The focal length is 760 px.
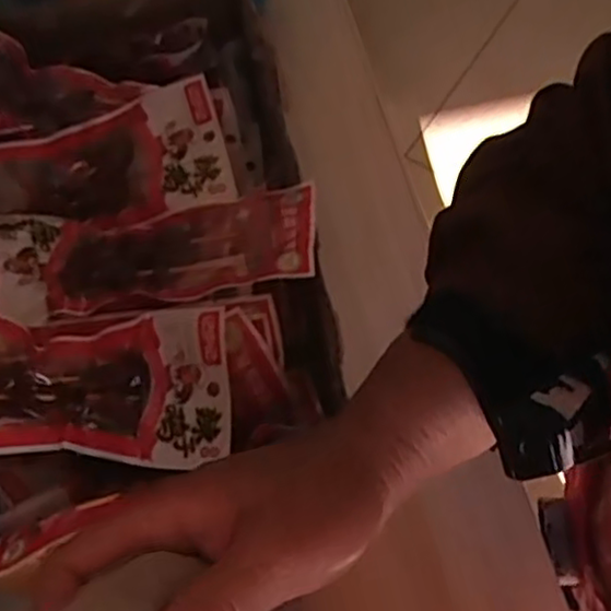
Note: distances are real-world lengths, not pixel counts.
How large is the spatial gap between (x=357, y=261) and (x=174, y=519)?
11.92 inches

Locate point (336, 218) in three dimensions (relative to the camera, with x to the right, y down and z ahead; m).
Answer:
(0.021, -0.058, 0.523)

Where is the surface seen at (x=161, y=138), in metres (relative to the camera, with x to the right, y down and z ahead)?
(-0.088, -0.103, 0.494)

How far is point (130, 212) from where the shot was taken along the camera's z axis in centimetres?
49.3

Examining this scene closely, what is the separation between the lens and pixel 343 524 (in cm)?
27.1

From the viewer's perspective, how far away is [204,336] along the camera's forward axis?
15.75 inches

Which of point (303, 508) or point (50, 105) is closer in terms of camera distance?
point (303, 508)

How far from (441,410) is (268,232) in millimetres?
177

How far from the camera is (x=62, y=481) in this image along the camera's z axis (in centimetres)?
44.8

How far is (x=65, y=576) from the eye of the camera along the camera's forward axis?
0.255 m

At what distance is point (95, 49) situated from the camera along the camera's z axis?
54.7cm

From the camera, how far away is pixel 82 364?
1.370 ft

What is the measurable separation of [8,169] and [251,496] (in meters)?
0.320

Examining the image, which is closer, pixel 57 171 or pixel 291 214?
pixel 291 214

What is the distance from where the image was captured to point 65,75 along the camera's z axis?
0.522 meters

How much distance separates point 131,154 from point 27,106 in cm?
7.0

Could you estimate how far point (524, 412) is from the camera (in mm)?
289

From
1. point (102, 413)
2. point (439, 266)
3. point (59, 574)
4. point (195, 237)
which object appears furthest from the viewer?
point (195, 237)

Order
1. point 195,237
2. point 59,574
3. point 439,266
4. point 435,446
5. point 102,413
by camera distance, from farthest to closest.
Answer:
point 195,237
point 102,413
point 439,266
point 435,446
point 59,574

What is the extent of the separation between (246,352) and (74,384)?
3.57 inches

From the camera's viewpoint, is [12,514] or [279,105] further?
[279,105]

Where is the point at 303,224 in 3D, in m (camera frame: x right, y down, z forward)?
(-0.001, -0.045, 0.441)

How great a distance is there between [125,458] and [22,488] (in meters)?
0.105
